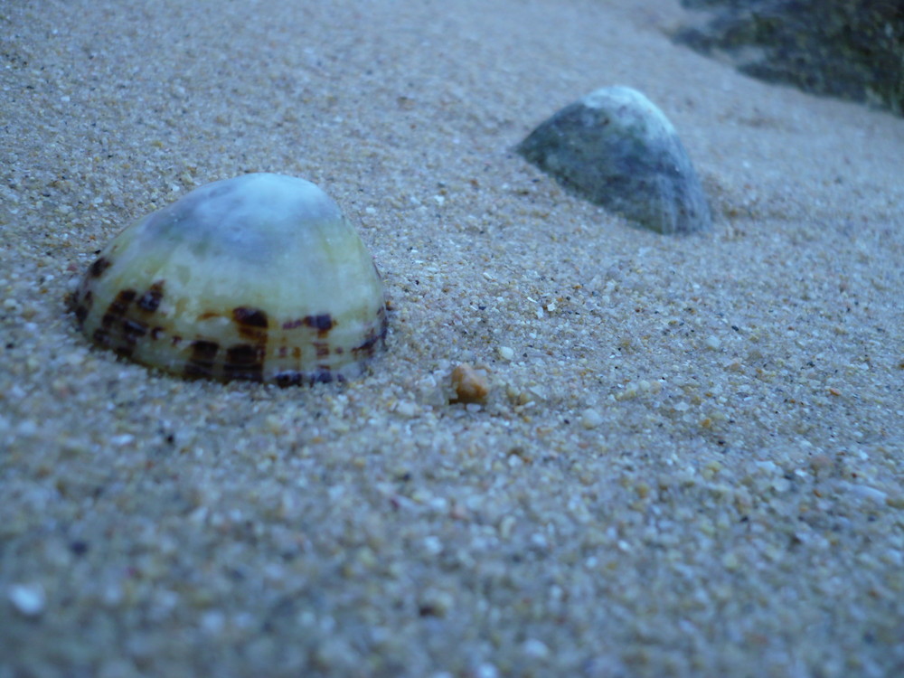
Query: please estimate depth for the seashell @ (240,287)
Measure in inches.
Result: 4.3 inches
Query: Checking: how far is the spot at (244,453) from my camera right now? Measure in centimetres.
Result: 10.3 centimetres
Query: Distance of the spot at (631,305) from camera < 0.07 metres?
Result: no
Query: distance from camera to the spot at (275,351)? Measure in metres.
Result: 0.111 metres
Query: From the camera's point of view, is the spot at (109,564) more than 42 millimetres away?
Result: yes
